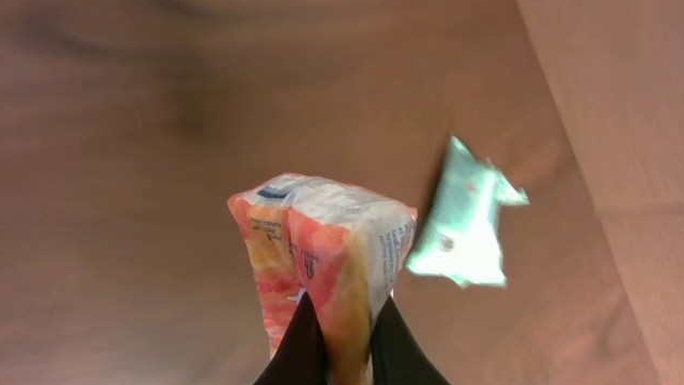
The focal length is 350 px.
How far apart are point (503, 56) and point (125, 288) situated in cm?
43.0

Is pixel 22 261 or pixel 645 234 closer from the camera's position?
pixel 22 261

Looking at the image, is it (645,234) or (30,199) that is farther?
(645,234)

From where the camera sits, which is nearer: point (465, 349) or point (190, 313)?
point (190, 313)

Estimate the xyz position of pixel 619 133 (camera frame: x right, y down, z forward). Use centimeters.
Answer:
(32.3, -6.9, 40.7)

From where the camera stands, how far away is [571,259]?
415 mm

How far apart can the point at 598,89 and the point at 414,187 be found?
0.271 m

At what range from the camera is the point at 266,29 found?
27.6 centimetres

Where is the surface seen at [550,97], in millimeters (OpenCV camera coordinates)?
(259, -118, 435)

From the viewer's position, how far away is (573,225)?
0.424 meters

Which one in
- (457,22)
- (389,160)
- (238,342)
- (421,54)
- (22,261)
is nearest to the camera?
(22,261)

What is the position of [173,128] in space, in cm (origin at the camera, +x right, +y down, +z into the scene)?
(-11.5, -4.4, 23.7)

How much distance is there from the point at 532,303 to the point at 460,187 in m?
0.175

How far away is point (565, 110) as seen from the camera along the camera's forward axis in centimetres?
43.6

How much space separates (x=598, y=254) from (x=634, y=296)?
0.086 meters

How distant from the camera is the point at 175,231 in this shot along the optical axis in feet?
0.757

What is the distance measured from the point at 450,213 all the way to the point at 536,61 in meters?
0.269

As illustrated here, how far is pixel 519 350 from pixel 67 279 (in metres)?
0.393

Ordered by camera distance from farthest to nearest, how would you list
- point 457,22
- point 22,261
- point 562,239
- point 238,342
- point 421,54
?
point 562,239, point 457,22, point 421,54, point 238,342, point 22,261

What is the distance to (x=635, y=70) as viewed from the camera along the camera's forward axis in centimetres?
37.8

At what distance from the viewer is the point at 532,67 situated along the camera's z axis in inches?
16.75

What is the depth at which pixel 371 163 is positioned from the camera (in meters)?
0.306

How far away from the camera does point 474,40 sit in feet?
1.262
